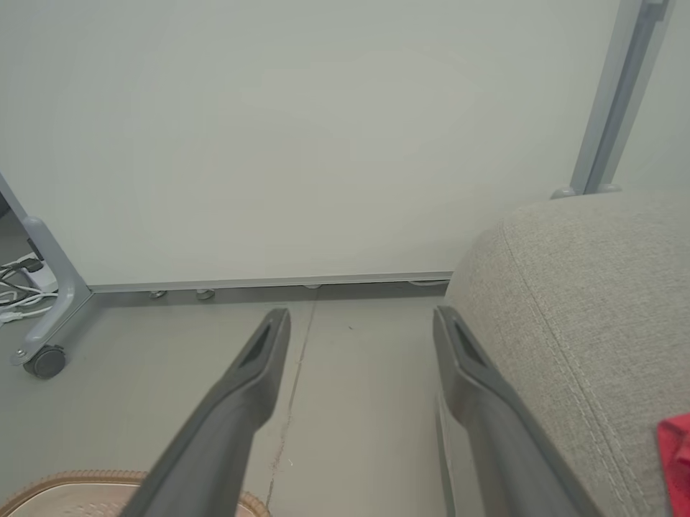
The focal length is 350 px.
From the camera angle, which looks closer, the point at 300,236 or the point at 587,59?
the point at 587,59

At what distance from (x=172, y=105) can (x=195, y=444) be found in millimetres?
588

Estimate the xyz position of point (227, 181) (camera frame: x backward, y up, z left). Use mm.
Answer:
(-604, 127, 195)

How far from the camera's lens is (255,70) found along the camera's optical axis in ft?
1.677

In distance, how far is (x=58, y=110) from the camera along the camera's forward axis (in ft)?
1.803

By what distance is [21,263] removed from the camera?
91.8 centimetres

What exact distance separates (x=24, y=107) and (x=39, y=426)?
509 mm

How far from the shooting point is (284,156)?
22.73 inches

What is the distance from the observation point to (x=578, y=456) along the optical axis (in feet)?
0.505

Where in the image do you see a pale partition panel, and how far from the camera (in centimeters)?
[255,143], 56.8 centimeters

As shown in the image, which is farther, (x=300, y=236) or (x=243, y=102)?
(x=300, y=236)

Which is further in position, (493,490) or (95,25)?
(95,25)

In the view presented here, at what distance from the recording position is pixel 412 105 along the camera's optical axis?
52.6cm

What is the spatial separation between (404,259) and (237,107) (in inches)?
14.92

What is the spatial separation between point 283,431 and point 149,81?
548 millimetres

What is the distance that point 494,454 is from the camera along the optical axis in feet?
0.201

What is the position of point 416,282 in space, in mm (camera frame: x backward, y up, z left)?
(-773, -55, -159)

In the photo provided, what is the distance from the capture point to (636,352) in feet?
0.560
